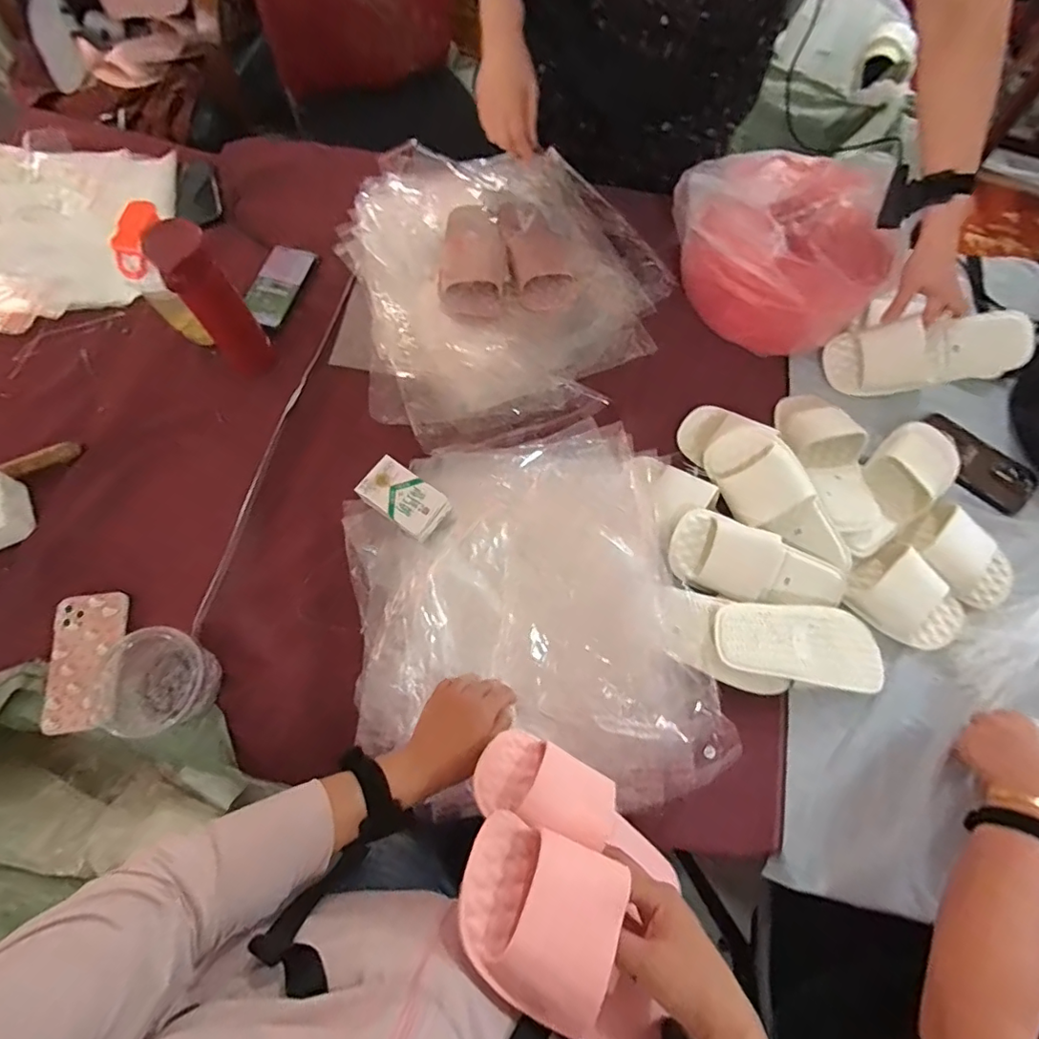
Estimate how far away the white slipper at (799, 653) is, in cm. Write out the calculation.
Edges: (713, 628), (881, 657)
Actual span across the line of sight ≈ 20.6 cm
Span in the image = sqrt((881 - 713)^2 + (657 - 628)^2) = 170 px
Focal length ≈ 530 px
Depth = focal length * actual span / span in the image = 530 * 20.6 / 170 = 64.2 cm
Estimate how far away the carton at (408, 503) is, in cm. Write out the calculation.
Edges: (367, 473), (439, 525)
Actual span across the line of sight ≈ 11.7 cm
Span in the image = sqrt((439 - 367)^2 + (525 - 473)^2) = 89 px
Depth = focal length * actual span / span in the image = 530 * 11.7 / 89 = 69.7 cm
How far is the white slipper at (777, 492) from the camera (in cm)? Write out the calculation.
Edges: (751, 425), (846, 576)
Actual span across the line of sight ≈ 23.0 cm
Span in the image = sqrt((846 - 751)^2 + (576 - 425)^2) = 178 px
Depth = focal length * actual span / span in the image = 530 * 23.0 / 178 = 68.5 cm
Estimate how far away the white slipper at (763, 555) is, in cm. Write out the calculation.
Edges: (670, 537), (840, 600)
Actual span across the line of sight ≈ 22.7 cm
Span in the image = sqrt((840 - 670)^2 + (600 - 537)^2) = 181 px
Depth = focal length * actual span / span in the image = 530 * 22.7 / 181 = 66.5 cm
